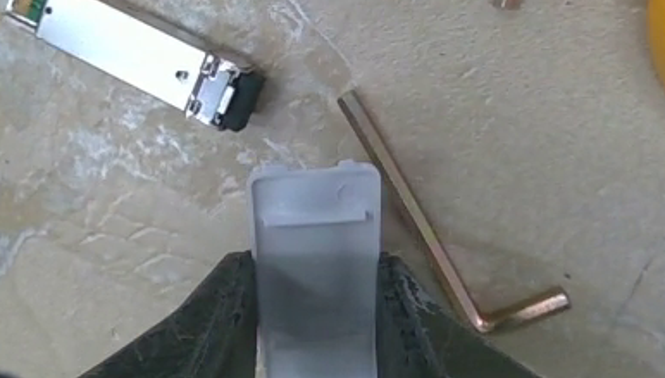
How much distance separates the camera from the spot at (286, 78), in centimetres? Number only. 15.6
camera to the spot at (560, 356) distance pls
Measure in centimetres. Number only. 16.4
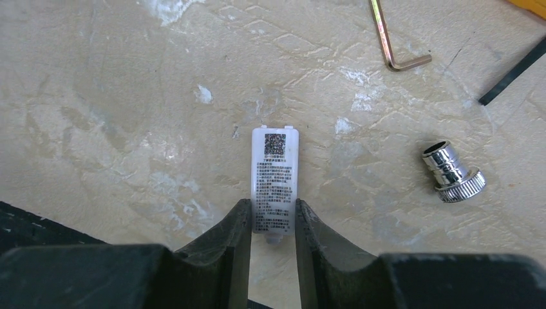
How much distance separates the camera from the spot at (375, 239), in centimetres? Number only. 16.8
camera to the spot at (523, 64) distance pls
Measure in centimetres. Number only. 14.2
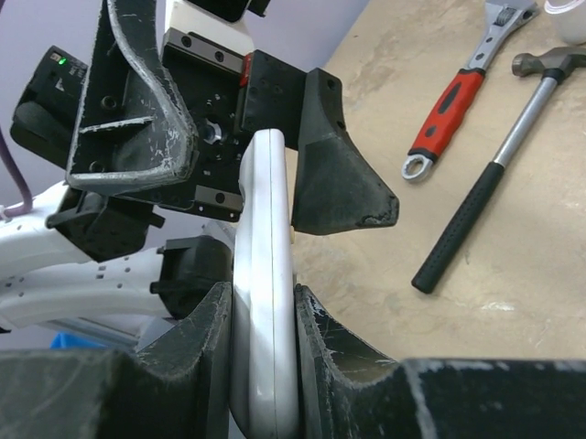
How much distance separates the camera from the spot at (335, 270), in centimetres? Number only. 44.4
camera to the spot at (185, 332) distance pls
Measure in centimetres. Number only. 9.1
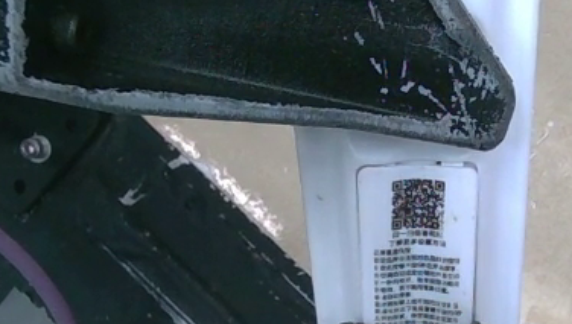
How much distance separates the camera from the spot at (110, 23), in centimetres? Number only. 11.3
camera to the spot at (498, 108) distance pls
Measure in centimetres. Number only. 11.4
